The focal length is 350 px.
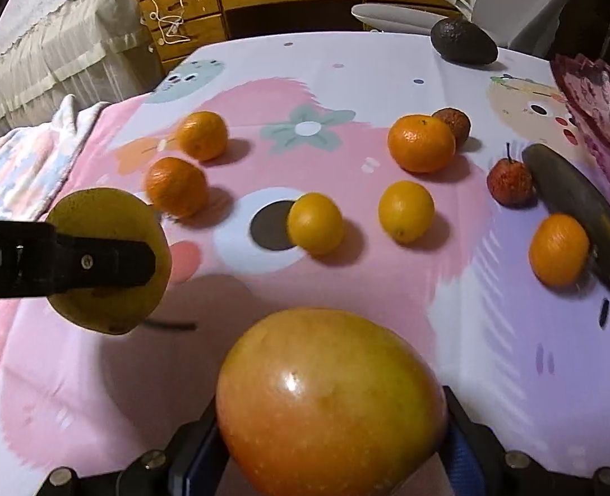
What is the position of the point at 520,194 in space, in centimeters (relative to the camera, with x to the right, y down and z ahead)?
(13.6, -3.9, 18.8)

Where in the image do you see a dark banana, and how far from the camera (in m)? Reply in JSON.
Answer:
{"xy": [580, 217], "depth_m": 0.147}

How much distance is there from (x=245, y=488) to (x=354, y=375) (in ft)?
0.353

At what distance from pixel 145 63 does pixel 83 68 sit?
0.940 feet

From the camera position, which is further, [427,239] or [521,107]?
[521,107]

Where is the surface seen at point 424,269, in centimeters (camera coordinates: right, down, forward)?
(6.6, 1.1, 18.2)

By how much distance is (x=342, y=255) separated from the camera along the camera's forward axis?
0.640 ft

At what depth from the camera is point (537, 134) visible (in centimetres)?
24.7

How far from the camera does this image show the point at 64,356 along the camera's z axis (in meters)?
0.184

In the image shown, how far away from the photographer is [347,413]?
0.067 metres

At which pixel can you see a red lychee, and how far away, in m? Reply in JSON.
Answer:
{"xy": [510, 182], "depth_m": 0.187}

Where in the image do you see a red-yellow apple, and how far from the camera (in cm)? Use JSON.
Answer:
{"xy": [328, 403], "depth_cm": 6.8}

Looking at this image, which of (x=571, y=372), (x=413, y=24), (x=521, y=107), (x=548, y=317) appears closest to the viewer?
(x=571, y=372)

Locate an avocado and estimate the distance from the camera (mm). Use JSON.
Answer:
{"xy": [463, 42], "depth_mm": 305}

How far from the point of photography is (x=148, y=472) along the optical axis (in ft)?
0.202

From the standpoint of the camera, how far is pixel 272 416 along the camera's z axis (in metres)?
0.071

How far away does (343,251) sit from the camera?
197 millimetres

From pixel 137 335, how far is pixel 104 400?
4.5 cm

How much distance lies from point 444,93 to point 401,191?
18.3 cm

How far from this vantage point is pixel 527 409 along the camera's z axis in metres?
0.128

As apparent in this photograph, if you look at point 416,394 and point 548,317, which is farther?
point 548,317
